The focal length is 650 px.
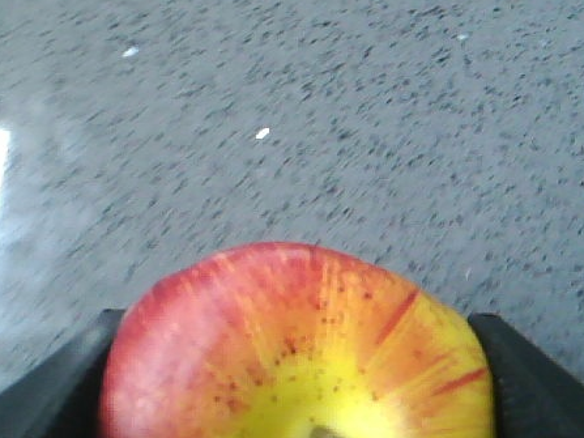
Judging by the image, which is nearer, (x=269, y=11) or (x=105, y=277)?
(x=105, y=277)

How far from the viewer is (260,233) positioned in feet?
0.786

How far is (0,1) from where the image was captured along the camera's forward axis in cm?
26.4

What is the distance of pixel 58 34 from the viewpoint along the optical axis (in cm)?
26.1

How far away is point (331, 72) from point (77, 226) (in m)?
0.114

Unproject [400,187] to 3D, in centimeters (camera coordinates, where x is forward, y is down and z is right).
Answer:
(24.2, -1.2, 4.0)

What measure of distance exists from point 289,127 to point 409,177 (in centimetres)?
5.0

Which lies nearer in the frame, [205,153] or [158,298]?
[158,298]

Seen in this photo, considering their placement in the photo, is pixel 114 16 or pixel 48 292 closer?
pixel 48 292

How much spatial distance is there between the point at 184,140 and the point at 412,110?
89 millimetres

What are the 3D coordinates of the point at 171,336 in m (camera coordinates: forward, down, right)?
(0.097, 0.017, -0.018)

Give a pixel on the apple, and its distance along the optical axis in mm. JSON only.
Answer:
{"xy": [298, 407], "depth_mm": 96}

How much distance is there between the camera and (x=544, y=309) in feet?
0.776

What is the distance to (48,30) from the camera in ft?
0.856

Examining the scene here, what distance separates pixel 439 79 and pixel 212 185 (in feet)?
0.321

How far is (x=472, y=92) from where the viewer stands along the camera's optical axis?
250 millimetres

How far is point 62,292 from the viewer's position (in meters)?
0.238

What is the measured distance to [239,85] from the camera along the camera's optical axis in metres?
0.255
